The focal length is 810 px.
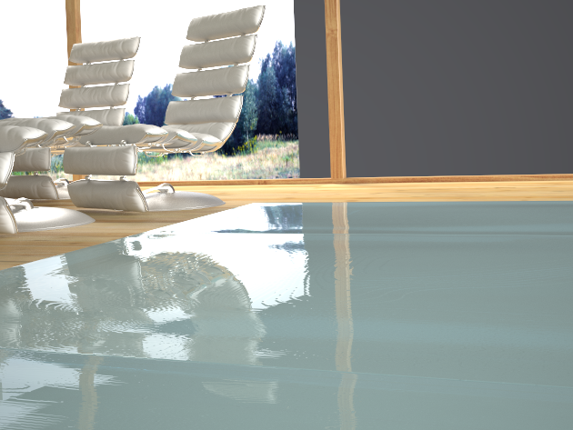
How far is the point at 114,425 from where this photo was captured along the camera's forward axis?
37.8 inches

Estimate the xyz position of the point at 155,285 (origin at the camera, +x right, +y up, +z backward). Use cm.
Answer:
(-30, -16, -182)

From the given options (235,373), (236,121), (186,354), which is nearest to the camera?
(235,373)

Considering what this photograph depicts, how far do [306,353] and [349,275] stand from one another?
65 centimetres

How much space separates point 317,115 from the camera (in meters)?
5.04

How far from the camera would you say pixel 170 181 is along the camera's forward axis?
17.7ft

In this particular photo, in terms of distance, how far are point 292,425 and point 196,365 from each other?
0.95ft

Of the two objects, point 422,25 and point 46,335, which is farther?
point 422,25

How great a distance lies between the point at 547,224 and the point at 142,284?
57.1 inches

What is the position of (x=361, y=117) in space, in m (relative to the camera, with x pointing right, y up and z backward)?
(0.46, 0.60, -4.95)

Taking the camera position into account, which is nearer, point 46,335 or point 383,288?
point 46,335

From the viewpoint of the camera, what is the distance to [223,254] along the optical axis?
2.26 meters

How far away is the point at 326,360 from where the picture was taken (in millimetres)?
1196

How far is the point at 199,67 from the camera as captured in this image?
4.18m

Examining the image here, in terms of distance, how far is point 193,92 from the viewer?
4.10 metres

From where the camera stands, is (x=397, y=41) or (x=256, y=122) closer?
(x=397, y=41)

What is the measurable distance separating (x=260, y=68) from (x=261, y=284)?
11.5 ft

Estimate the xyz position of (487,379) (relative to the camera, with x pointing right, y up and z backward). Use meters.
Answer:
(0.26, -0.21, -1.09)

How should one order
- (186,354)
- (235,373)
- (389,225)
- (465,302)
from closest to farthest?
(235,373)
(186,354)
(465,302)
(389,225)

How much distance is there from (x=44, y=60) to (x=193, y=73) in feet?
63.3

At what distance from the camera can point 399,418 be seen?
952 mm

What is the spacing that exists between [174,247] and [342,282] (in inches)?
30.9

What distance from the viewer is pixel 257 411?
0.99m
